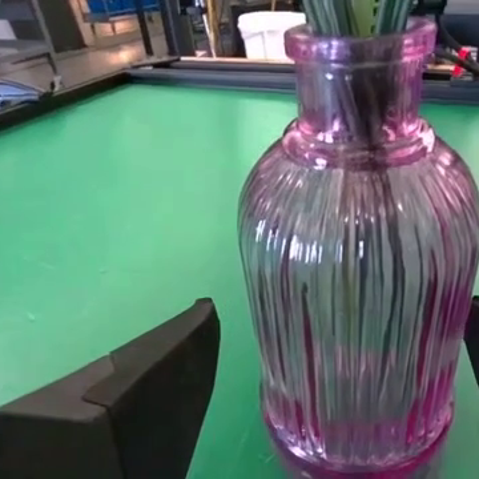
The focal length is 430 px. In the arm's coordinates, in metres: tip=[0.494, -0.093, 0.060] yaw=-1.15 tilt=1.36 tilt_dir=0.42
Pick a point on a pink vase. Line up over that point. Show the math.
Pink vase: pixel (361, 220)
Spot straight below the gripper: (344, 318)
Offset right in the image ≈ 0.000 m
Offset up in the image ≈ -0.013 m, after correcting for the viewing angle (in raw pixels, the point is above the landing spot)
Image right, in the arm's axes = (cos(yaw), sin(yaw)) = (cos(-1.15), sin(-1.15)) = (0.408, -0.913)
Image up, in the arm's axes = (-sin(yaw), cos(yaw)) = (0.913, 0.408)
Move = offset right · image right + offset up · image up = 0.000 · (0.408, -0.913) + (-0.013) · (0.913, 0.408) = (-0.012, -0.005) m
New position = tip + move = (0.494, -0.093) + (-0.012, -0.005) = (0.482, -0.098) m
Distance to move = √((-0.012)² + (-0.005)²) = 0.013 m
Lined up before moving (within 0.02 m)? 0.013 < 0.02, so yes
